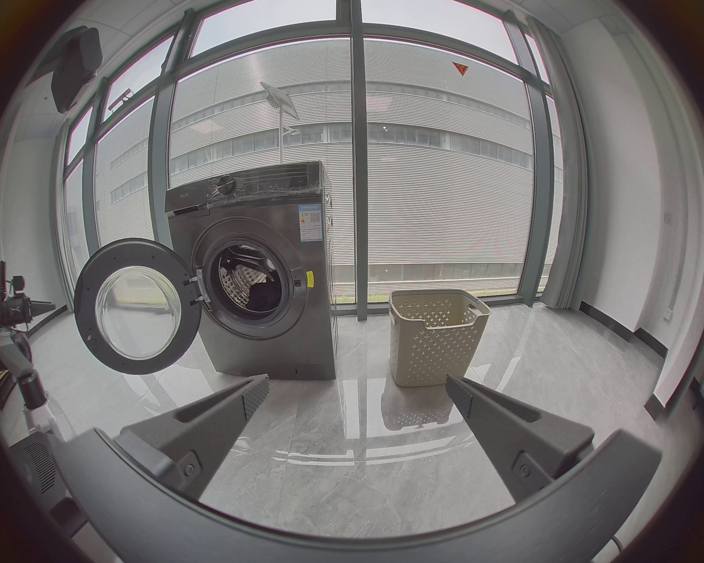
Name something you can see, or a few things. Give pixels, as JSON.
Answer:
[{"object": "machine", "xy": [252, 270]}]

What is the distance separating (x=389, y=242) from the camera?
117.1 cm

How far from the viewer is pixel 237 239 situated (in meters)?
0.540

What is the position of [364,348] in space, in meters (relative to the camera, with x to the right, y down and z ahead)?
(0.062, 0.353, 0.973)

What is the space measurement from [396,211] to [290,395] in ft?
3.635

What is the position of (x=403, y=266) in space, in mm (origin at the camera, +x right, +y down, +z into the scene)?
(337, -100, 1243)

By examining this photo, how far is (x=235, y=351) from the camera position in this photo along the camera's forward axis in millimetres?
688

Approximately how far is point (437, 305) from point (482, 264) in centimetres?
77.6

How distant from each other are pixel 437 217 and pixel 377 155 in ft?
1.749

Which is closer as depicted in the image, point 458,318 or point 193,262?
point 193,262

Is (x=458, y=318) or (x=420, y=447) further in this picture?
(x=458, y=318)

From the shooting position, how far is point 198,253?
54.6cm

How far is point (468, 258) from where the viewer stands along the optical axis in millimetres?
1240

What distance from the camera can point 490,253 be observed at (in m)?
1.235

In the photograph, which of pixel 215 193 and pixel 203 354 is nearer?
pixel 215 193

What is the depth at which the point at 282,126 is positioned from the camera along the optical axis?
3.021 feet

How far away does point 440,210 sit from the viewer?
1106 millimetres

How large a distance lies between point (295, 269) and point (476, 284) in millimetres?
1377
